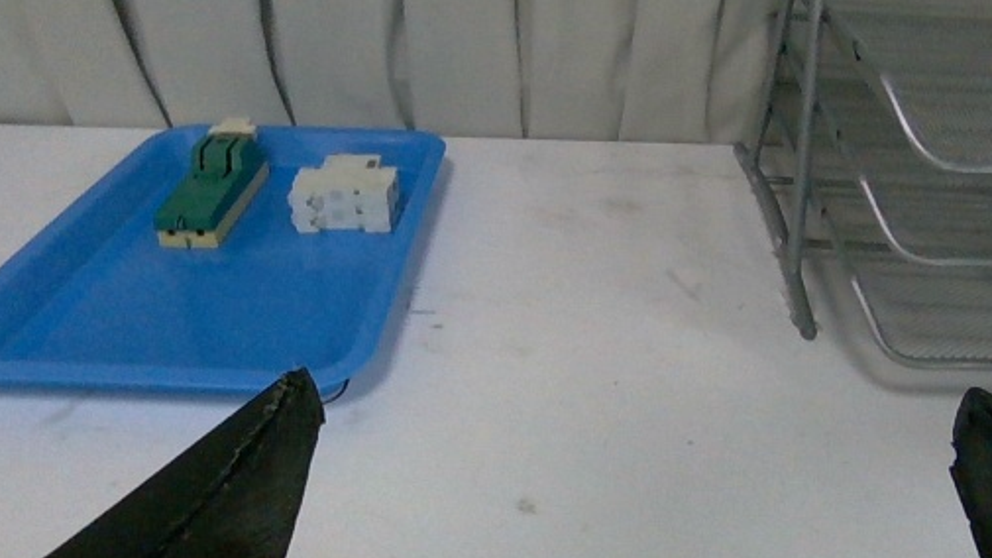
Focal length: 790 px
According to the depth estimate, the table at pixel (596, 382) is 480 millimetres from the camera.
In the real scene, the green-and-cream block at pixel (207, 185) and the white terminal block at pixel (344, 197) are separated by 115 millimetres, point to point.
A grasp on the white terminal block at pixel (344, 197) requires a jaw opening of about 82 millimetres.
